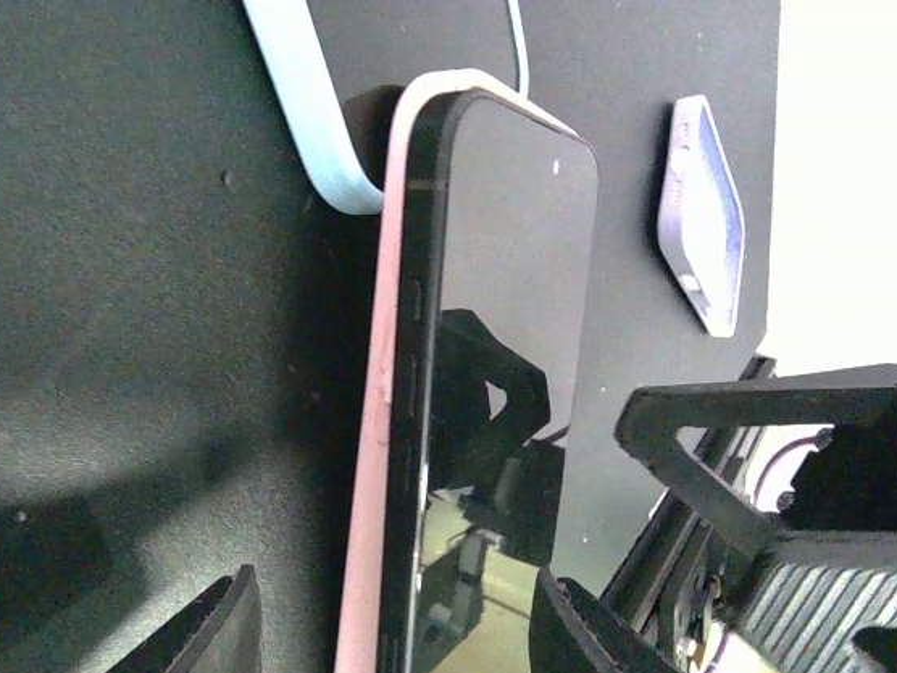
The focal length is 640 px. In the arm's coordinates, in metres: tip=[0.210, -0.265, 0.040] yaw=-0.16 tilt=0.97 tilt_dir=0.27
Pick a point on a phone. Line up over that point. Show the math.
Phone: at (504, 184)
Going straight down, the gripper lands at: (252, 563)
Error right in the image ≈ 0.033 m
Error up in the image ≈ 0.068 m
Image right, in the arm's axes = (cos(yaw), sin(yaw)) = (cos(-0.16), sin(-0.16)) = (0.987, -0.159)
Image up, in the arm's axes = (-sin(yaw), cos(yaw)) = (0.159, 0.987)
Move = error right · image right + error up · image up = 0.033 · (0.987, -0.159) + 0.068 · (0.159, 0.987) = (0.043, 0.062) m
Target = tip + move = (0.210, -0.265) + (0.043, 0.062) = (0.253, -0.203) m
Length of the move = √(0.043² + 0.062²) = 0.075 m
Lined up before moving (within 0.02 m)? 0.075 ≥ 0.02, so no
